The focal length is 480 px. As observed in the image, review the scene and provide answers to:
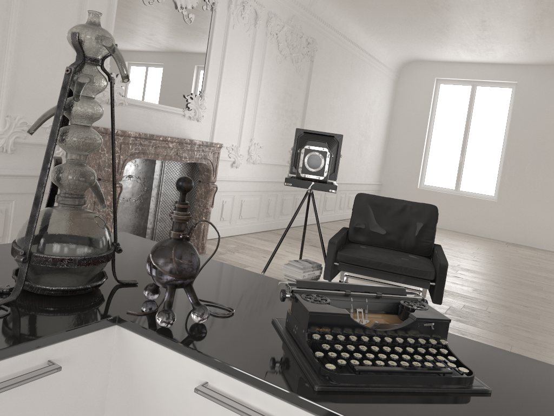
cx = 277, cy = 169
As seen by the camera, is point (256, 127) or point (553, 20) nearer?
point (256, 127)

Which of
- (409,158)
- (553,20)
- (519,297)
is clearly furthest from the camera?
(409,158)

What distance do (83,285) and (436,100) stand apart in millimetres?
11261

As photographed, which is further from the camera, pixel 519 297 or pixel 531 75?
pixel 531 75

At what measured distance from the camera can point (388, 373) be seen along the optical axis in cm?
92

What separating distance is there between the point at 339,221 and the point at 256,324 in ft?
28.3

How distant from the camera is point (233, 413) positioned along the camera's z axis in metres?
0.86

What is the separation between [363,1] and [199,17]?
11.2 ft

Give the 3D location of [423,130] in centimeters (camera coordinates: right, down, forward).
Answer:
(347, -92, 1133)

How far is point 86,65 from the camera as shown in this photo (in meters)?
1.10

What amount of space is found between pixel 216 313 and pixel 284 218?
6.69 metres

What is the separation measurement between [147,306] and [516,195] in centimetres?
1069

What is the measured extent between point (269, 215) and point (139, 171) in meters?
2.70

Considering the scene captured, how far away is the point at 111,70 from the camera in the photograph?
14.6 ft

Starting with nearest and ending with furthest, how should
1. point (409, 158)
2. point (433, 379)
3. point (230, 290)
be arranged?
point (433, 379)
point (230, 290)
point (409, 158)

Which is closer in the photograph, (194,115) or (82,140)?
(82,140)

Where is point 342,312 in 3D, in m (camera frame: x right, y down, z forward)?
(0.13, 0.29, 0.97)

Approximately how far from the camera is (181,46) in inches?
204

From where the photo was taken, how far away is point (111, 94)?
1158mm

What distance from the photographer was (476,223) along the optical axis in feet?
35.0

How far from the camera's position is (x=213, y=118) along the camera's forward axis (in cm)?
584

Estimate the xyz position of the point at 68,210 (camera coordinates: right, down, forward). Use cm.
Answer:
(-48, 9, 110)

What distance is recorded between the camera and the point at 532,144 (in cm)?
1017
